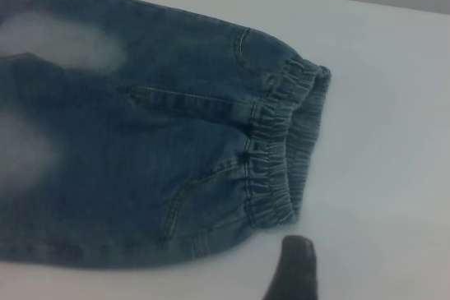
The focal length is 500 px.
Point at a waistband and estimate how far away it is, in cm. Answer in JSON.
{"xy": [271, 156], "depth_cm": 50.5}
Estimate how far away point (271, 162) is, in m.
0.50
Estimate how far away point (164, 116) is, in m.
0.54
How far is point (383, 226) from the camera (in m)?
0.46
